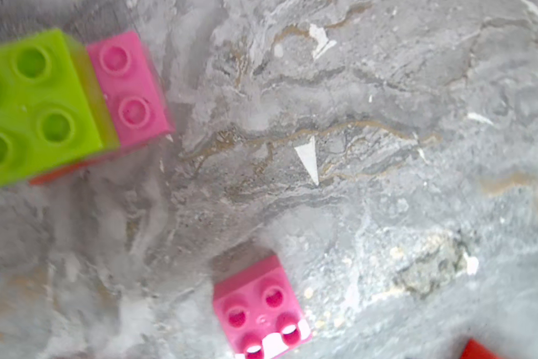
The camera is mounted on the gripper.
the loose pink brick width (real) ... 1.2 inches
